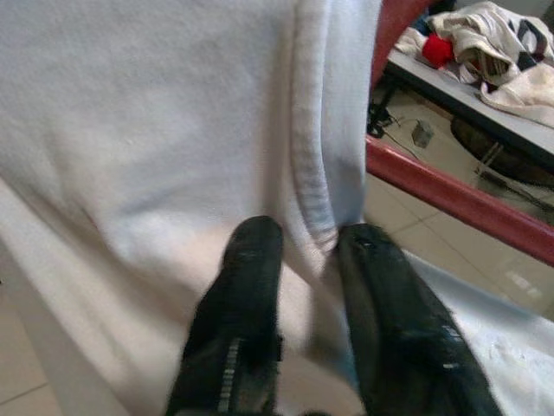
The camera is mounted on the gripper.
### Estimate depth: the surface at (90,270). A rough figure will do.
12 cm

### Of the two, the surface at (155,57) and the surface at (80,293), which is closest to the camera?
the surface at (155,57)

### Less than 200 cm between the lens and the surface at (466,17)? (yes/no)
yes

### Given the surface at (238,292) and the surface at (41,109), return the one farther from the camera.
the surface at (41,109)

### Quick one: depth of the surface at (377,231)? A rough figure will do.
9 cm

### Please give distance of the surface at (377,231) from the surface at (155,57). A rough figure will do.
7 cm

### Distance between the surface at (466,17) and the surface at (90,270) please
A rough figure will do.
84 cm

